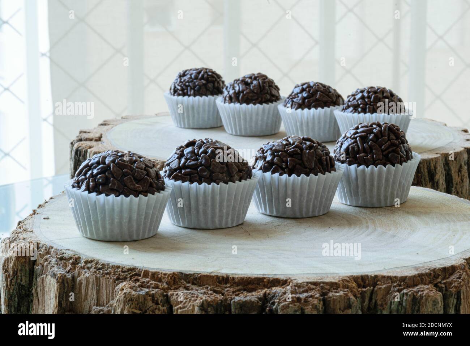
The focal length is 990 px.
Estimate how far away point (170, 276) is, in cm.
35.3
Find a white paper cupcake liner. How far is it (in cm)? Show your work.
Pixel: (116, 214)
Opposite edges: (72, 212), (162, 215)
Apparent span = √((162 - 72)² + (215 - 212)²) = 90 px
Actual span ≈ 3.5 cm
Distance = focal length · actual span / apparent span = 990 · 3.5 / 90 = 38.5 cm
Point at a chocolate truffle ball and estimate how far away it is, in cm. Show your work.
Pixel: (119, 174)
Opposite edges: (75, 173), (162, 178)
Apparent span = √((162 - 75)² + (178 - 173)²) = 87 px
Actual span ≈ 3.4 cm
Distance = focal length · actual span / apparent span = 990 · 3.4 / 87 = 38.7 cm
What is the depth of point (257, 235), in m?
0.393
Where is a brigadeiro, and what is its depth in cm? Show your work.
Pixel: (118, 197)
Opposite edges: (67, 195), (167, 198)
Apparent span = √((167 - 67)² + (198 - 195)²) = 100 px
Actual span ≈ 3.9 cm
Distance = focal length · actual span / apparent span = 990 · 3.9 / 100 = 38.6 cm
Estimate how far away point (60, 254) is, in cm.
37.3
